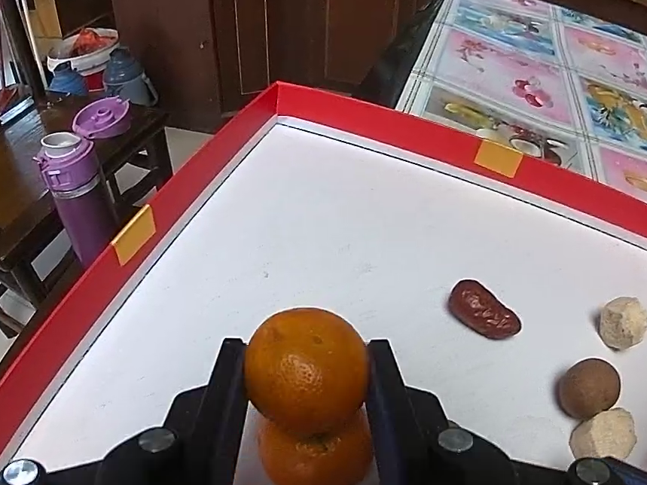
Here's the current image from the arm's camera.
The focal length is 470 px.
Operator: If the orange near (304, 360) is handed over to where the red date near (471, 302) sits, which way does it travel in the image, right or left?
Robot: right
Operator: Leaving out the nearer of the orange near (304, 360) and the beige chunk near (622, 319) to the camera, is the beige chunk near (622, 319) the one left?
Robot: yes
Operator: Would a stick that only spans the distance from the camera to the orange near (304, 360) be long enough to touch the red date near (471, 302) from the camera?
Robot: no
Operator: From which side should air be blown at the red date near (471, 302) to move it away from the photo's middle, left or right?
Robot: left
